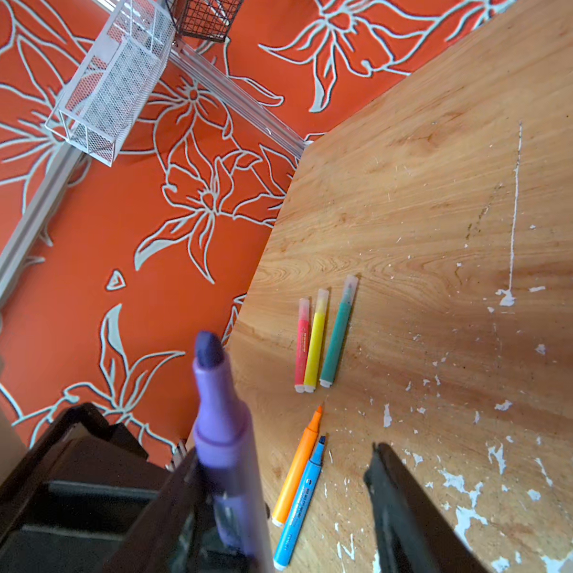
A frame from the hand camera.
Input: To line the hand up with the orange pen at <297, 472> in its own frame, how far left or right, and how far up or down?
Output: Move the gripper 1.0cm right and 25.1cm down.
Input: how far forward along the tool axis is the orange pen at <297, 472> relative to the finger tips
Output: Approx. 16.4cm.
